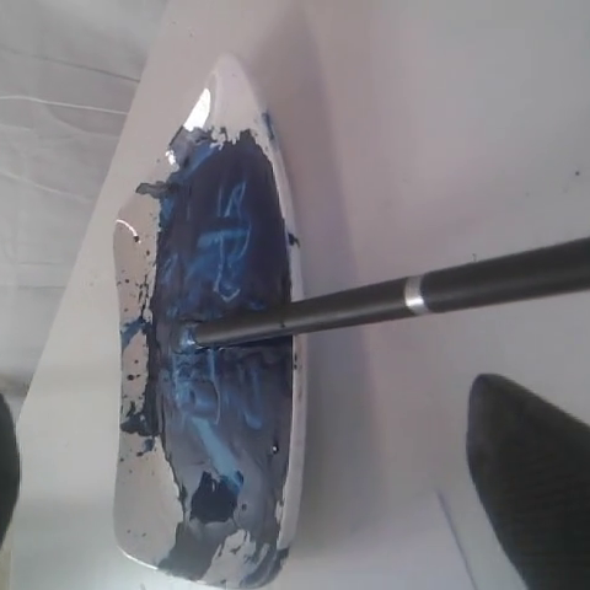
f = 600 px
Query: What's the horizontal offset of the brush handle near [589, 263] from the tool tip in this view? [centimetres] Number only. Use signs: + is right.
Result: 5.5
